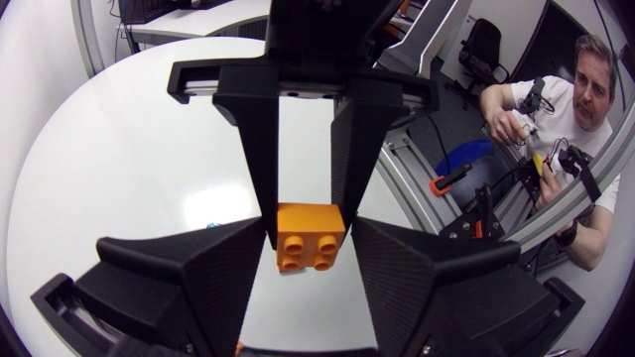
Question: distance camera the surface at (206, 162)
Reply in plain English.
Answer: The z-distance from the camera to the surface at (206, 162) is 13.0 inches.

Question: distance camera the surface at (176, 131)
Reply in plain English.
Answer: The z-distance from the camera to the surface at (176, 131) is 14.2 inches.

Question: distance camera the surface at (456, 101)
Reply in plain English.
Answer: The z-distance from the camera to the surface at (456, 101) is 86.0 inches.

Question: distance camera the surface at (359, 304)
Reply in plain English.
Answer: The z-distance from the camera to the surface at (359, 304) is 9.3 inches.

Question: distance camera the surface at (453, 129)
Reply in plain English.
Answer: The z-distance from the camera to the surface at (453, 129) is 70.0 inches.

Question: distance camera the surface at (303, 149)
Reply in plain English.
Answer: The z-distance from the camera to the surface at (303, 149) is 14.9 inches.

